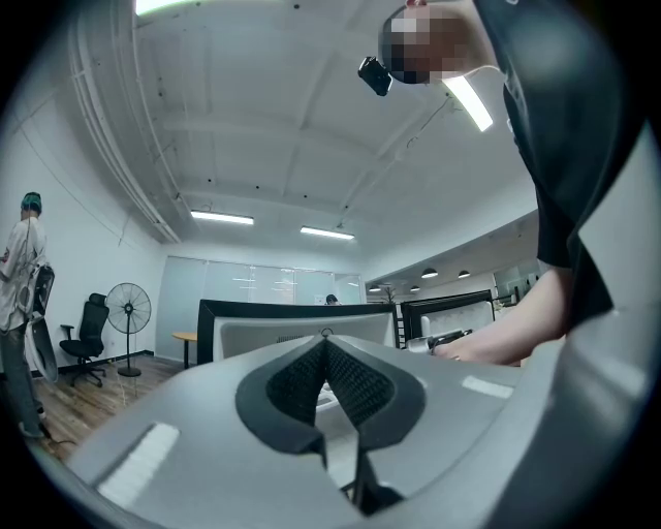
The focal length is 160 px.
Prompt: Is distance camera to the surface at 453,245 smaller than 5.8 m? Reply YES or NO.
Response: YES

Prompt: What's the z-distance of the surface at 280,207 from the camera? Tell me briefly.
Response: Estimated at 3.71 m.

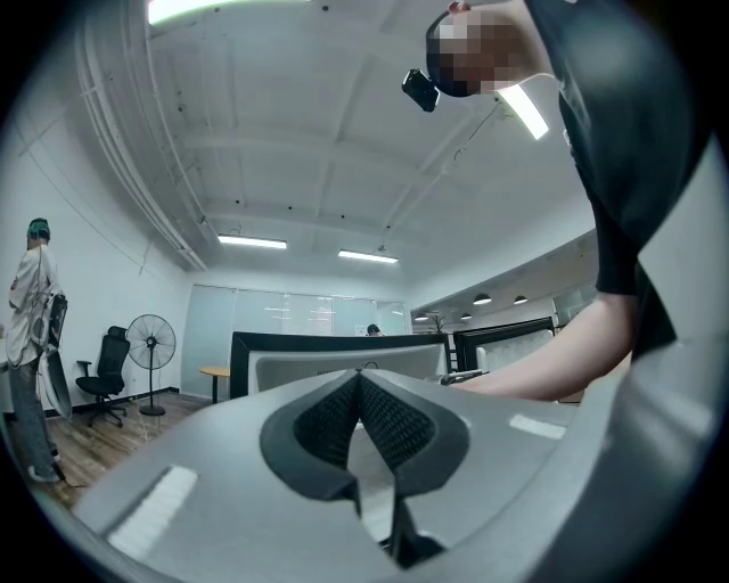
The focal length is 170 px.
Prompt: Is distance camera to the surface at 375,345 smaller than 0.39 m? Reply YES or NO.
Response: YES

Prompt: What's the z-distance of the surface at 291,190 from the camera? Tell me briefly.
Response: Estimated at 2.83 m.

